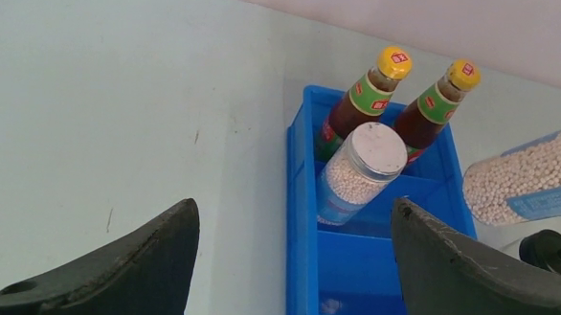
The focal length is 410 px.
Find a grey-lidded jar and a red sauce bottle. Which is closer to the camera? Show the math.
Grey-lidded jar: pixel (366, 165), depth ≈ 36.2 cm
Red sauce bottle: pixel (422, 120), depth ≈ 45.5 cm
Comparison: 36.2 < 45.5
Answer: grey-lidded jar
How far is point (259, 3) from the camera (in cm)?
65.8
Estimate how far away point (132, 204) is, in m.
0.435
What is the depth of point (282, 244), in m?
0.467
